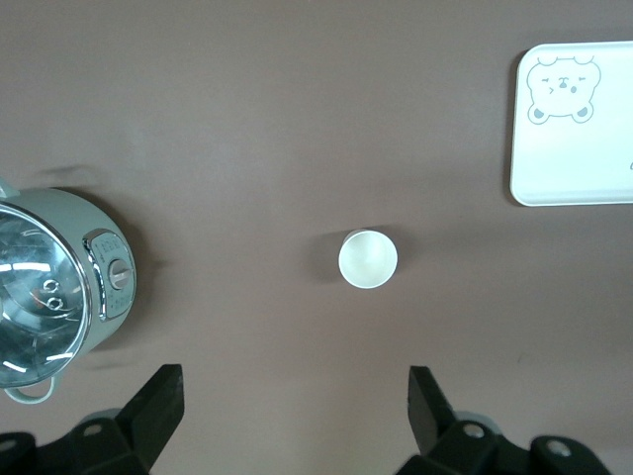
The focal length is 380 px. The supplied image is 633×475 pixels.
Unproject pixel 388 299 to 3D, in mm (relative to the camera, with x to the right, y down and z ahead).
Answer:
(107, 90, 600)

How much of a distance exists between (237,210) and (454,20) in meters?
0.404

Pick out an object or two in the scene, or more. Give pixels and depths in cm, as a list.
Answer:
- rice cooker (54,292): 52.3 cm

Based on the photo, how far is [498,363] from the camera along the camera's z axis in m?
0.621

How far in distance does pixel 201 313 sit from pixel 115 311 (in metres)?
0.129

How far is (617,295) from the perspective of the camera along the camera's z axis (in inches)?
23.53

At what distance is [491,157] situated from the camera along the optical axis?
0.558 meters

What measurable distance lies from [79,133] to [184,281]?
0.865 ft

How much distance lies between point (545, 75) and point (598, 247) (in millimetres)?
272

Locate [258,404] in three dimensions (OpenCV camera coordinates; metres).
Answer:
(-0.102, 0.271, 0.637)

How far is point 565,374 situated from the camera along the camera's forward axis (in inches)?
24.60

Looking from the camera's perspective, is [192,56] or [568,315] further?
[568,315]

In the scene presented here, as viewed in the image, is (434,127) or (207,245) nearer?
(434,127)

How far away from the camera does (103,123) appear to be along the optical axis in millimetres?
550

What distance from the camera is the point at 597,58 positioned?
0.528 metres

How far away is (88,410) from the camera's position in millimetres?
641

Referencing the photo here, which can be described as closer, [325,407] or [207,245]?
[207,245]

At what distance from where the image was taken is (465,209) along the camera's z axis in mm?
572
